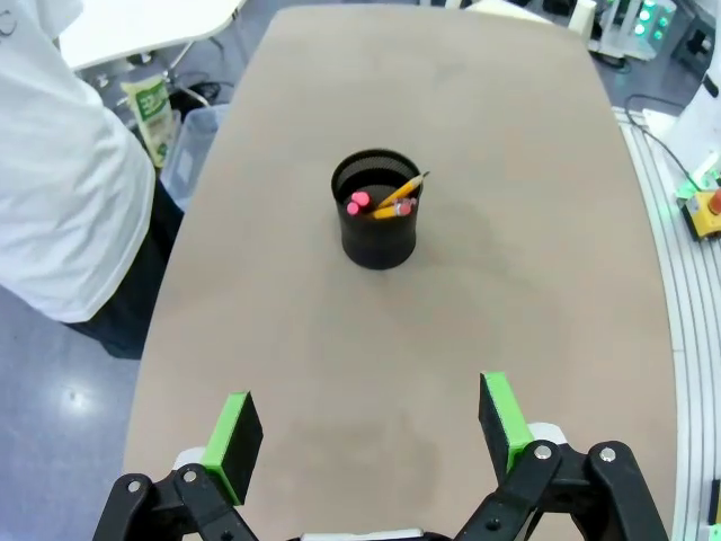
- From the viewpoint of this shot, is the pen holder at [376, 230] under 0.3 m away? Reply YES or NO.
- NO.
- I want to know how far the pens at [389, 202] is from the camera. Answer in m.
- Roughly 0.356 m.
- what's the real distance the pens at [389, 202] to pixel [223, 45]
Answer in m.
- Roughly 2.342 m.
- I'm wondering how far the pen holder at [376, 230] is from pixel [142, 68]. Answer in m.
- Roughly 2.528 m.
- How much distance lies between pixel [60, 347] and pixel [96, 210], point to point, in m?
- Roughly 1.433 m.
